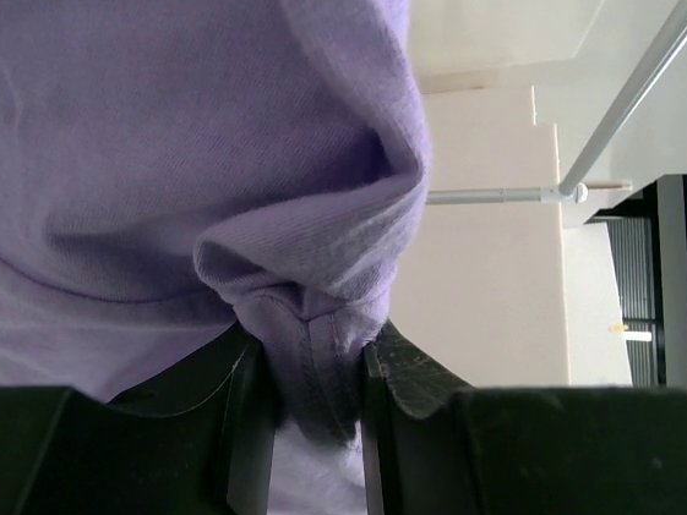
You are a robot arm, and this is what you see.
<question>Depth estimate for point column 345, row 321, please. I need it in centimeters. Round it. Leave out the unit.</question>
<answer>11</answer>
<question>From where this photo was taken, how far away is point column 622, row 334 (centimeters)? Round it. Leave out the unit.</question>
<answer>197</answer>
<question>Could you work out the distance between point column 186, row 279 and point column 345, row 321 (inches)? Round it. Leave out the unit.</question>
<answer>2</answer>
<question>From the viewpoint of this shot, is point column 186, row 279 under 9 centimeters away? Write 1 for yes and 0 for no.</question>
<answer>0</answer>
